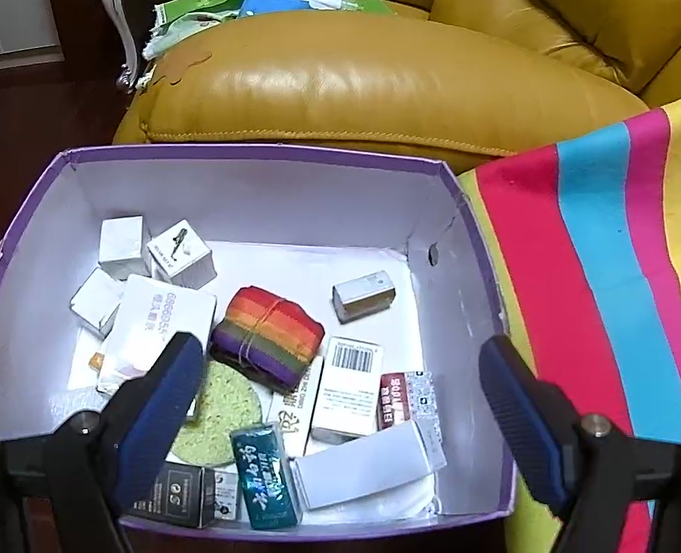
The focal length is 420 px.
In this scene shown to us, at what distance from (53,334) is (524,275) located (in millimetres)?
340

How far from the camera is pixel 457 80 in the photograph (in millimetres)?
310

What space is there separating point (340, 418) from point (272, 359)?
0.060 meters

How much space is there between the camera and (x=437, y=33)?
0.341 metres

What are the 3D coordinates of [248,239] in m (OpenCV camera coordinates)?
(-0.083, -0.033, 0.374)

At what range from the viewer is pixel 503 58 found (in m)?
0.335

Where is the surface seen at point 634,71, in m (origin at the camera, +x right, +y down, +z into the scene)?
(0.367, -0.241, 0.380)

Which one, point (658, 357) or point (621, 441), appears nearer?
point (621, 441)

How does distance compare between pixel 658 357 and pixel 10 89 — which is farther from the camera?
pixel 10 89

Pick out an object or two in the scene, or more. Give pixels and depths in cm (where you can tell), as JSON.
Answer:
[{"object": "black carton", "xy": [179, 495]}, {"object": "green round mat", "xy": [223, 417], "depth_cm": 26.6}, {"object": "yellow leather armchair", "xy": [405, 85], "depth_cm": 30.0}, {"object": "teal packet", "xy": [268, 482], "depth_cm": 23.6}, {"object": "purple box", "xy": [254, 155], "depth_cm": 29.4}, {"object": "striped cloth", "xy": [678, 311], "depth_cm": 26.2}]

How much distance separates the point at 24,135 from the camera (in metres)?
1.087

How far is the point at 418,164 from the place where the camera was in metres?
0.299

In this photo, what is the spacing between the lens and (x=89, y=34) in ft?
3.645

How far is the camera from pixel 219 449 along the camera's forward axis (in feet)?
0.842

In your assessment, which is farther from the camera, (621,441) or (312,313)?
(312,313)

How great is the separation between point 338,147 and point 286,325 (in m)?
0.134

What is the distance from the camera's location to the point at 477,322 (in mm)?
255

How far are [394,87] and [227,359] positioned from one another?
9.31 inches
